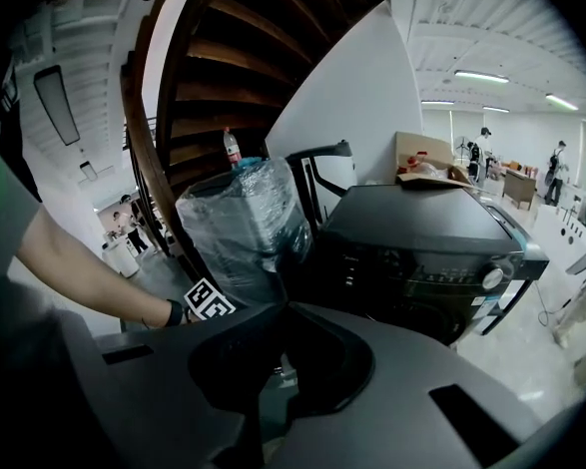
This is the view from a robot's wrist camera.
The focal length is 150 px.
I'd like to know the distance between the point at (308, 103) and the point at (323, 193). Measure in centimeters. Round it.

101 centimeters

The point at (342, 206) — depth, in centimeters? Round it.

59 centimeters

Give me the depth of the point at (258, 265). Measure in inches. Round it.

29 inches

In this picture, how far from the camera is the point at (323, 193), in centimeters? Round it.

121 centimeters

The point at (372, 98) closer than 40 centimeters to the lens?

nope

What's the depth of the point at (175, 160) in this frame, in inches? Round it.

37 inches

